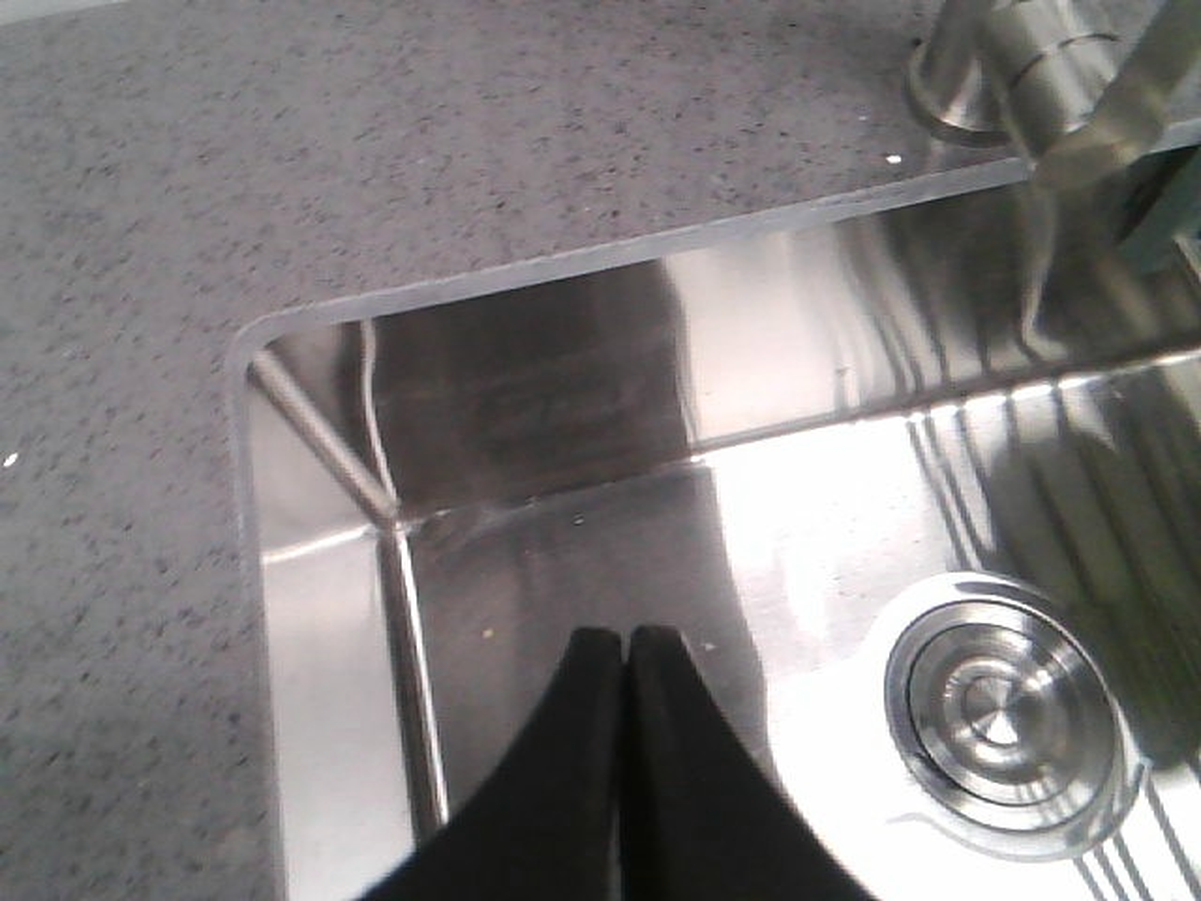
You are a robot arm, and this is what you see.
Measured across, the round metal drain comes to 11 cm.
